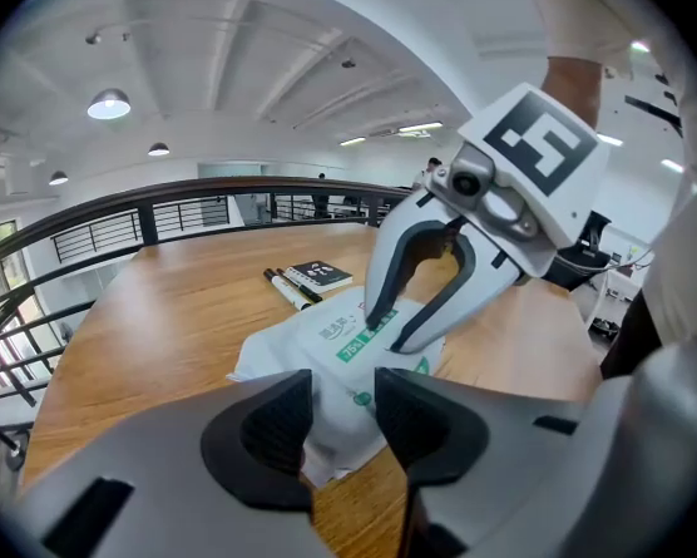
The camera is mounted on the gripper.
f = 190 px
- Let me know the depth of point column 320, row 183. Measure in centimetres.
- approx. 95.3 cm
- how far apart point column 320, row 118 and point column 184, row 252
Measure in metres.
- approx. 6.701 m
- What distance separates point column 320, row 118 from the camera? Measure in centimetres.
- approx. 487.9 cm
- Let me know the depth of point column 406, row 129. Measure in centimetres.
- approx. 424.5 cm
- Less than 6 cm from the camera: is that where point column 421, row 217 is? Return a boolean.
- false
